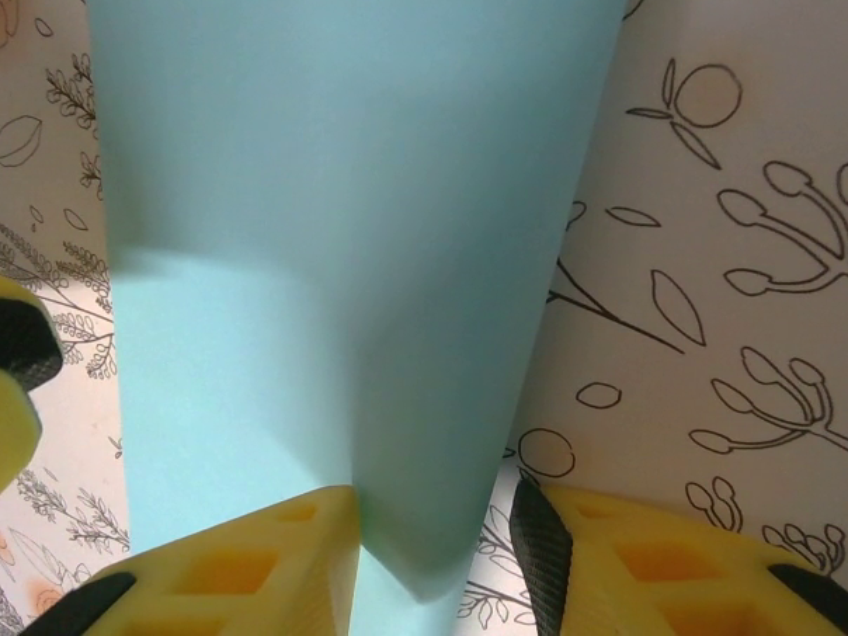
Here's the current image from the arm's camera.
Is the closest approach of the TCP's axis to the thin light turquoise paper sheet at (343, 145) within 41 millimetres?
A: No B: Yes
A: No
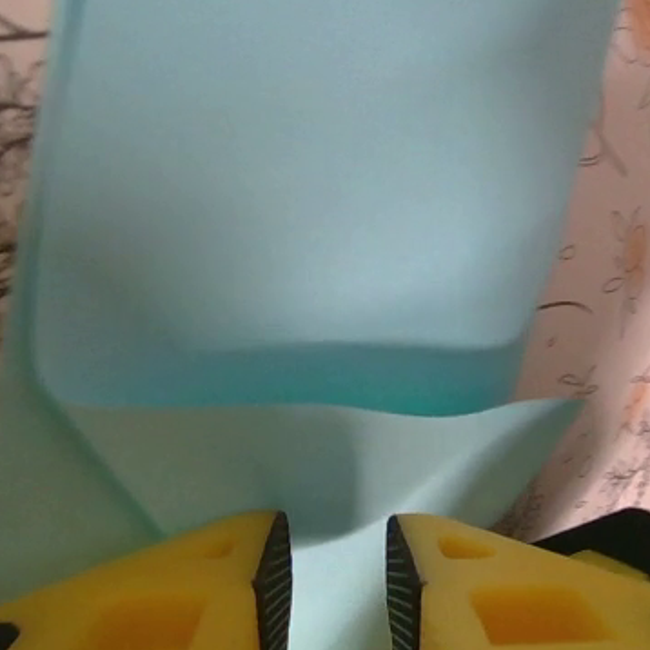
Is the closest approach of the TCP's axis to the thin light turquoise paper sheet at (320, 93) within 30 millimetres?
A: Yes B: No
B: No
